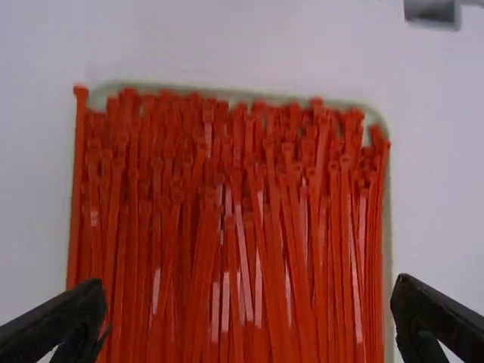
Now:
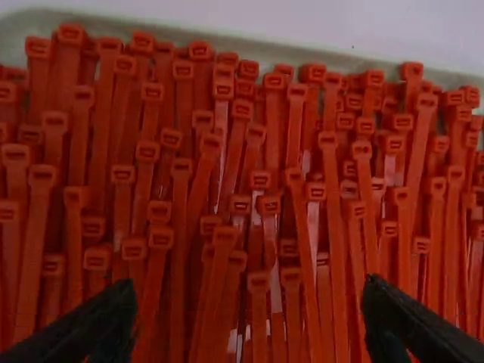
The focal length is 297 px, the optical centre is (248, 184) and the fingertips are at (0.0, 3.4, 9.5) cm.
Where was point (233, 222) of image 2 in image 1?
[216, 188]
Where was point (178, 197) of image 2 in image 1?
[186, 175]
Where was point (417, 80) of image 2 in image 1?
[319, 107]
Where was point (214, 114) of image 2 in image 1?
[204, 131]
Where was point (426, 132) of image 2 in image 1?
[325, 137]
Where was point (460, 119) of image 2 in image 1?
[349, 128]
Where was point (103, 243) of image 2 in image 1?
[148, 199]
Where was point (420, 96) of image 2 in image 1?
[320, 117]
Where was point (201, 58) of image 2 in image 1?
[196, 102]
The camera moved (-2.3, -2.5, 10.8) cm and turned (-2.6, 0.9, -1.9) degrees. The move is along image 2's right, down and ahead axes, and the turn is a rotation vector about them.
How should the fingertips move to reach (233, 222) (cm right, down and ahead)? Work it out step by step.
Same point in image 1: (216, 188)
Lens distortion: small
Corrected for the turn = (216, 188) rotated by (2.6, -0.9, 1.9) degrees = (211, 173)
Shift in y = 173 - 222 = -49 px
Pixels from centre = 173 - 184 = -11 px
Depth = (focal length * move down - pixels from centre * move ahead) / shift = (297 * (-2.5) - (-11) * 10.8) / (-49) = (-742.5 - (-118.8)) / (-49) = -623.7 / (-49) = 12.7 cm
Right of the camera = (x - centre x) * depth / focal length = (233 - 248) * 12.7 / 297 = -0.6 cm
Down from the camera = (y - centre y) * depth / focal length = (222 - 184) * 12.7 / 297 = 1.6 cm
Offset = (right, down, depth) - fingertips = (-0.6, 1.6, 12.7) - (0.0, 3.4, 9.5) = (-0.6, -1.8, 3.2) cm
Would the fingertips close on that exact spot? no
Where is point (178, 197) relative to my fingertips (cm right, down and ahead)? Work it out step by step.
Same point in image 1: (186, 175)
Lens distortion: small
Corrected for the turn = (186, 175) rotated by (2.6, -0.9, 1.9) degrees = (182, 159)
Shift in y = 159 - 197 = -38 px
Pixels from centre = 159 - 184 = -25 px
Depth = (focal length * move down - pixels from centre * move ahead) / shift = (297 * (-2.5) - (-25) * 10.8) / (-38) = (-742.5 - (-270)) / (-38) = -472.5 / (-38) = 12.4 cm
Right of the camera = (x - centre x) * depth / focal length = (178 - 248) * 12.4 / 297 = -2.9 cm
Down from the camera = (y - centre y) * depth / focal length = (197 - 184) * 12.4 / 297 = 0.5 cm
Offset = (right, down, depth) - fingertips = (-2.9, 0.5, 12.4) - (0.0, 3.4, 9.5) = (-2.9, -2.9, 2.9) cm
Would the fingertips close on that exact spot? no
